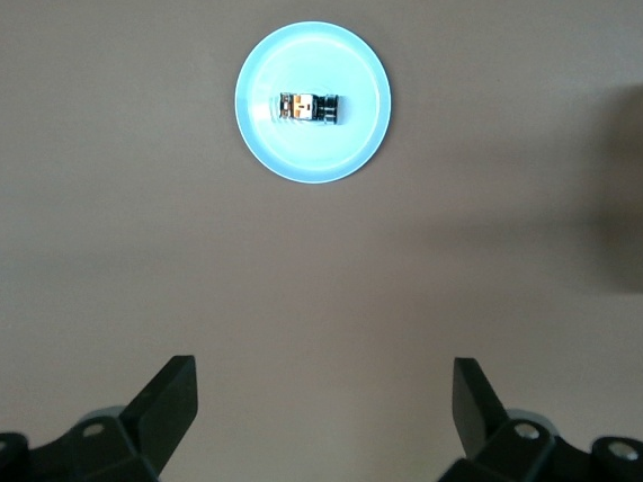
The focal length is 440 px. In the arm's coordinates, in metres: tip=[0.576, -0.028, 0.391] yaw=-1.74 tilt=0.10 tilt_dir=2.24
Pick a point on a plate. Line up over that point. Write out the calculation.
Plate: at (318, 59)
Spot straight below the gripper: (366, 214)
Offset right in the picture ≈ -0.052 m
Offset up in the picture ≈ 0.188 m
Picture right, in the arm's axes = (cos(yaw), sin(yaw)) = (cos(-1.74), sin(-1.74)) = (-0.168, -0.986)
Picture up, in the arm's axes = (-sin(yaw), cos(yaw)) = (0.986, -0.168)
Move = offset right × picture right + offset up × picture up = -0.052 × (-0.168, -0.986) + 0.188 × (0.986, -0.168) = (0.194, 0.020) m
Goal = tip + move = (0.576, -0.028) + (0.194, 0.020) = (0.770, -0.008) m
Length of the move = √(0.194² + 0.020²) = 0.195 m
Lined up before the move (within 0.02 m)? 0.195 ≥ 0.02, so no
